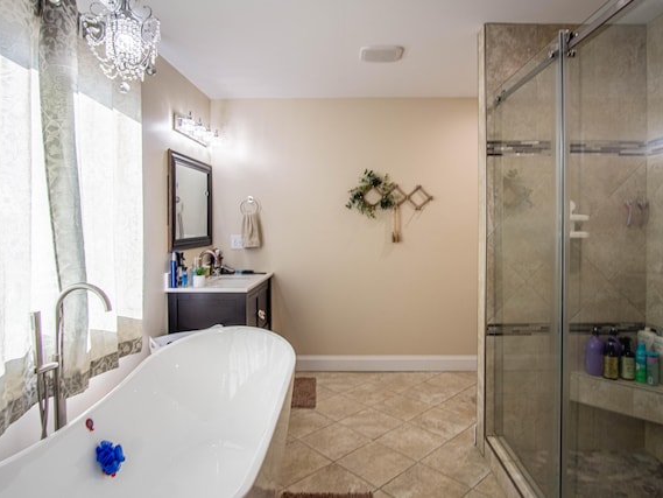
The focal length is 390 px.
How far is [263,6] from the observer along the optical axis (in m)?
2.11

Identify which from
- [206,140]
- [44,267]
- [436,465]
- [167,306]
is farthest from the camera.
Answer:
[206,140]

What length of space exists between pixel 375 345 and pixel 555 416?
6.69ft

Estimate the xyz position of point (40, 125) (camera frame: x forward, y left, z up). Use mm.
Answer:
(1516, 1085, 461)

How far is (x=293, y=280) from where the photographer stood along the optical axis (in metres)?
3.65

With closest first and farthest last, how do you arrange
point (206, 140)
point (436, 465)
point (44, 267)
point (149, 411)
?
point (44, 267) < point (149, 411) < point (436, 465) < point (206, 140)

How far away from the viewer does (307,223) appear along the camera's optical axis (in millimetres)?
3635

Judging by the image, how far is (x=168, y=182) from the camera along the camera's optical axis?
8.96 feet

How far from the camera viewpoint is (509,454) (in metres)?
2.02

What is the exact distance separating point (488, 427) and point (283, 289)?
205 cm

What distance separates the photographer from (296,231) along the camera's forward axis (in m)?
3.64

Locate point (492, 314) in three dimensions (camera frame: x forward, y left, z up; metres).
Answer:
(2.28, -0.94, -0.38)

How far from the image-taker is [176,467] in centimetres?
184

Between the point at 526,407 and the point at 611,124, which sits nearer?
the point at 611,124

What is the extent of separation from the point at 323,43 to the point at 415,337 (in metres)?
2.54

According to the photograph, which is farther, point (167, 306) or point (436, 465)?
point (167, 306)

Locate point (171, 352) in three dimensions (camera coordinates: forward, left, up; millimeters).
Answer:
(2092, 831, -541)

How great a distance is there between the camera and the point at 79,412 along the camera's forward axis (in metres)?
1.89

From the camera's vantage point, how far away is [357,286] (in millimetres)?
3640

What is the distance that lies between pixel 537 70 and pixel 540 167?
468 mm

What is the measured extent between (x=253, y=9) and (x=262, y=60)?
2.10ft

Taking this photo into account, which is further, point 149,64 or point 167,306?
point 167,306

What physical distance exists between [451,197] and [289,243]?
1543mm
